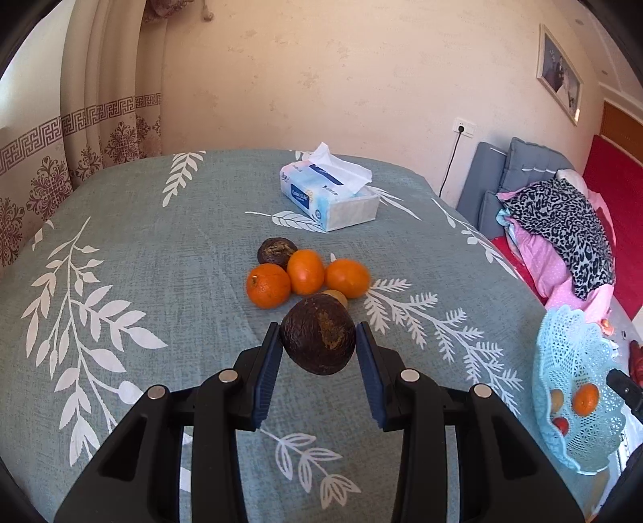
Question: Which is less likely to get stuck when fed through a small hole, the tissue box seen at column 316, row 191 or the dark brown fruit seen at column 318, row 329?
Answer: the dark brown fruit

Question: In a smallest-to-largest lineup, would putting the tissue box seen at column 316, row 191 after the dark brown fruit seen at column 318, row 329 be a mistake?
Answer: no

